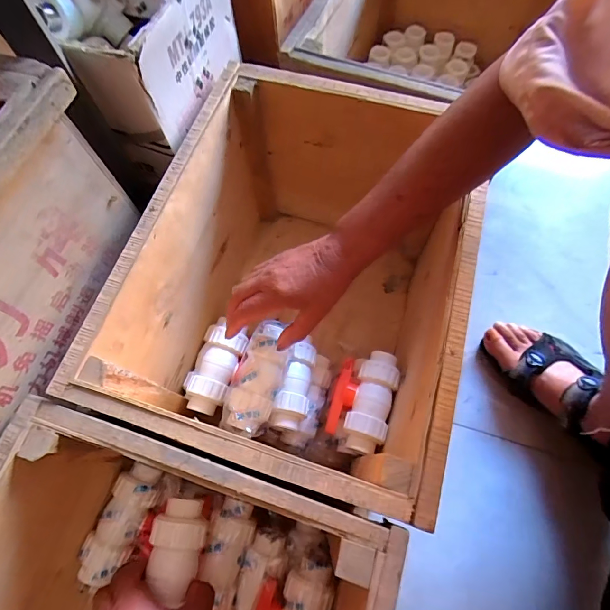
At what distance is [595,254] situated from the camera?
2.058 ft

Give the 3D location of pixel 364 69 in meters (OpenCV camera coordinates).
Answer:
(0.068, -0.272, 0.437)

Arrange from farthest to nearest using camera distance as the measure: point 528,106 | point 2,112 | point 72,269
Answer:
1. point 72,269
2. point 2,112
3. point 528,106

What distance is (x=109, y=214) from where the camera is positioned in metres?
0.391

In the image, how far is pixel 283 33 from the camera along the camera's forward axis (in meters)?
0.602

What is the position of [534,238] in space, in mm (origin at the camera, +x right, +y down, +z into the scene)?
(390, -113, 645)

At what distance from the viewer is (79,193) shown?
13.69 inches

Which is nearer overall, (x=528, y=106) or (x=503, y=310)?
(x=528, y=106)

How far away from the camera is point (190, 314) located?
0.493m

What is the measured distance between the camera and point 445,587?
46.8cm

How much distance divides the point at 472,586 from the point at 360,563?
32.2 centimetres

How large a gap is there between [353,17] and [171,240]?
1.776 ft

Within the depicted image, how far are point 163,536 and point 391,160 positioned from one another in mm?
479

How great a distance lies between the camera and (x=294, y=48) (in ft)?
1.538

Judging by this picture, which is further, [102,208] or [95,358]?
[102,208]

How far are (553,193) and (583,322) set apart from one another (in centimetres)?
22.6

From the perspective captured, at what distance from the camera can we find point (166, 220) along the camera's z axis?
0.381m

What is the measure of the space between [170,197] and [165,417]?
216 millimetres

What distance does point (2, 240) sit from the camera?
28.5cm

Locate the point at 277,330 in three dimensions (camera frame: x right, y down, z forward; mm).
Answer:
(-32, 30, 447)

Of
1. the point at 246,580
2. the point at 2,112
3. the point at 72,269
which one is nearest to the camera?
the point at 2,112

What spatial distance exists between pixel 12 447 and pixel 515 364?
1.849 feet
